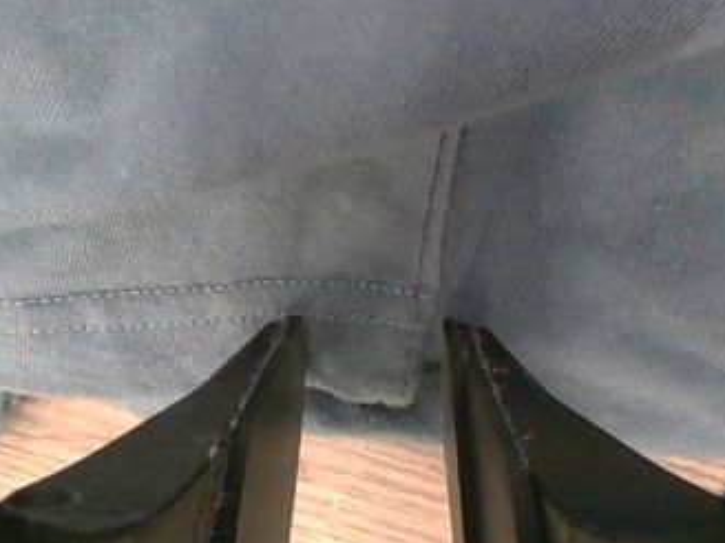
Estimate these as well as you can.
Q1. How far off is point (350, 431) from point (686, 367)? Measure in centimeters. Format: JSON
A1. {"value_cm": 6.0}

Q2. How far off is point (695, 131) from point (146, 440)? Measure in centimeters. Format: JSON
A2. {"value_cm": 9.0}

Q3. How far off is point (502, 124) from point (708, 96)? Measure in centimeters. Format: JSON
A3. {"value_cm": 3.1}

